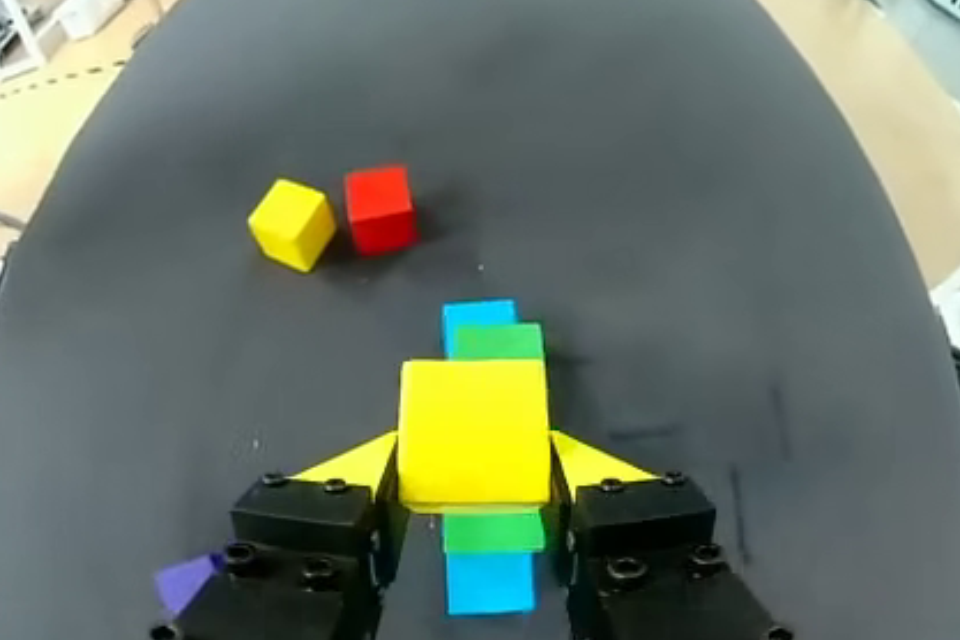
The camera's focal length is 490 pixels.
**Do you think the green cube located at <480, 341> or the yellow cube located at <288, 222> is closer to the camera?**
The green cube

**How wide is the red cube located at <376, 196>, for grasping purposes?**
3.1 cm

